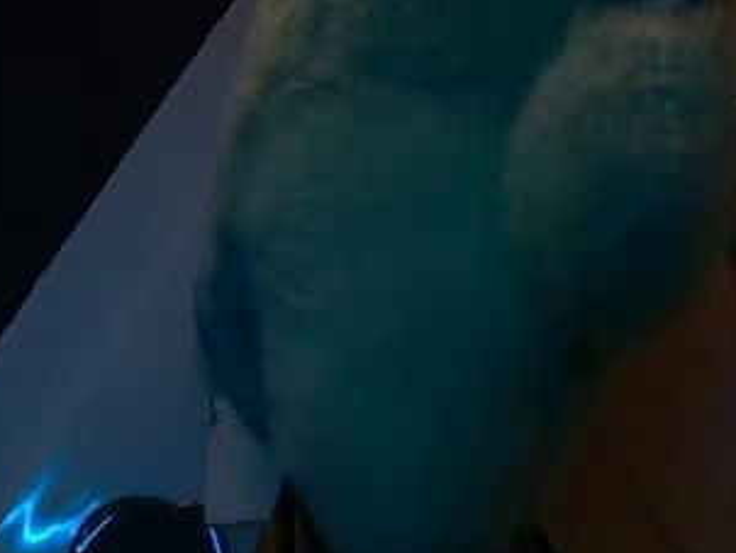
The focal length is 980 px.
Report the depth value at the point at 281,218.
80 millimeters
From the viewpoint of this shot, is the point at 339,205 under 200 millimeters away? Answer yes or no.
yes
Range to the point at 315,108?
82 millimeters
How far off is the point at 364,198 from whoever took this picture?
77 millimeters
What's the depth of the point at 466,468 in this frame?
69 millimeters
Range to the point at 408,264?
73 millimeters
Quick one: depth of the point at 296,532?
74 millimeters
